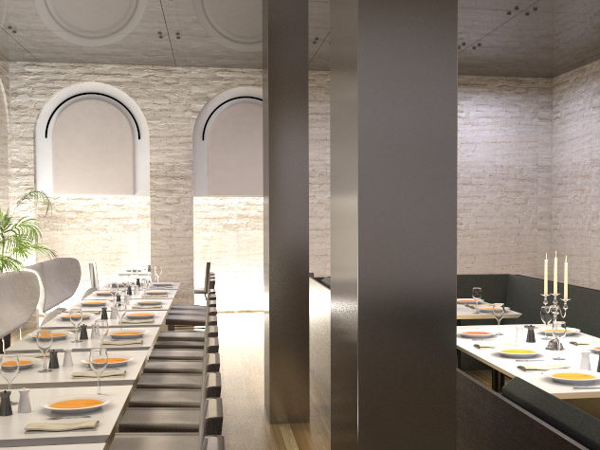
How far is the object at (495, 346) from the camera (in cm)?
564.4
